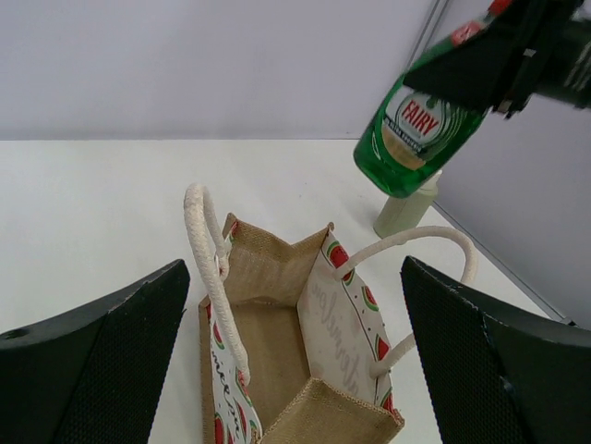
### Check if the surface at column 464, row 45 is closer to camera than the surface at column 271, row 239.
yes

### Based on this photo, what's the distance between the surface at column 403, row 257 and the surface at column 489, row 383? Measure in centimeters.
57.5 centimetres

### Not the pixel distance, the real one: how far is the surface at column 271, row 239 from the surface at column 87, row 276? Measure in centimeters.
24.0 centimetres

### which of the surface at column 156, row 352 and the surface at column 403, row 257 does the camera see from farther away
the surface at column 403, row 257

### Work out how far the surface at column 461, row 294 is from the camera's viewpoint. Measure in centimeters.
10.3 centimetres

